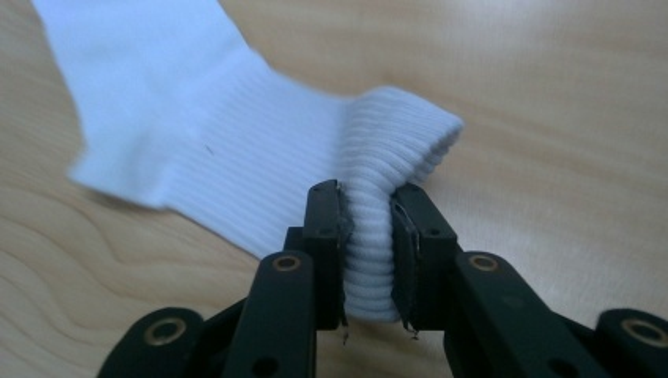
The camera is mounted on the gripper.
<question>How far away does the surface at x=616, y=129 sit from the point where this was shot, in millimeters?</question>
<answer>131</answer>
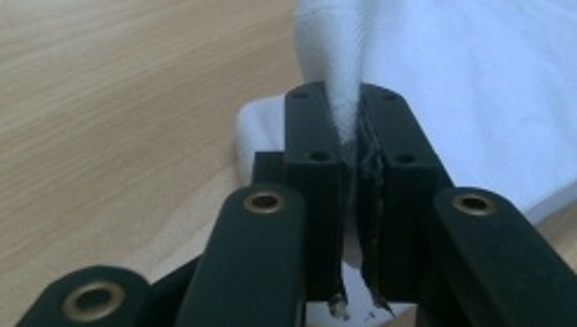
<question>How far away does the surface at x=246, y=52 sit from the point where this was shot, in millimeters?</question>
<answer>199</answer>
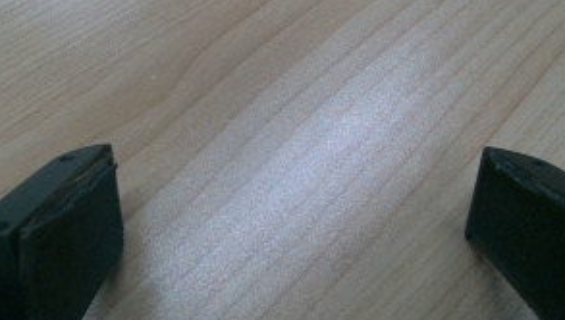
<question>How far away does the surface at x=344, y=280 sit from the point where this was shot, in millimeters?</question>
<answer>97</answer>
